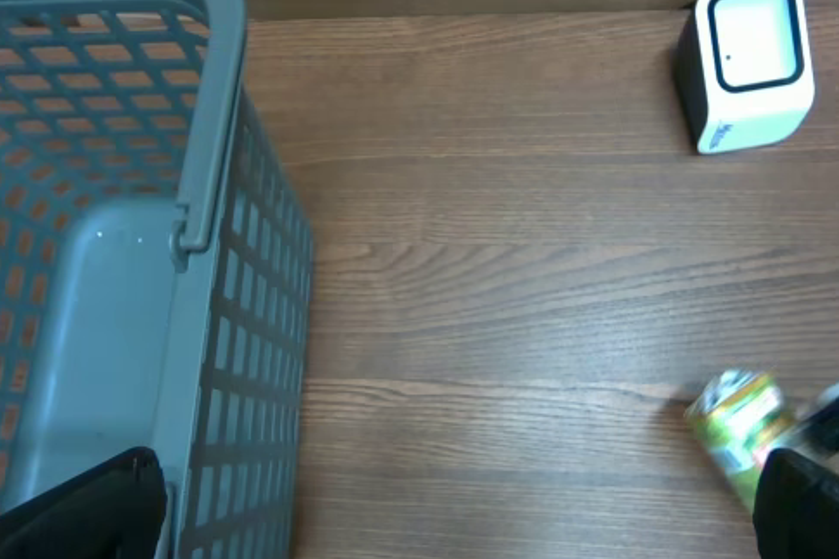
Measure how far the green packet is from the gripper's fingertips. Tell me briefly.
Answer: Roughly 35.2 cm.
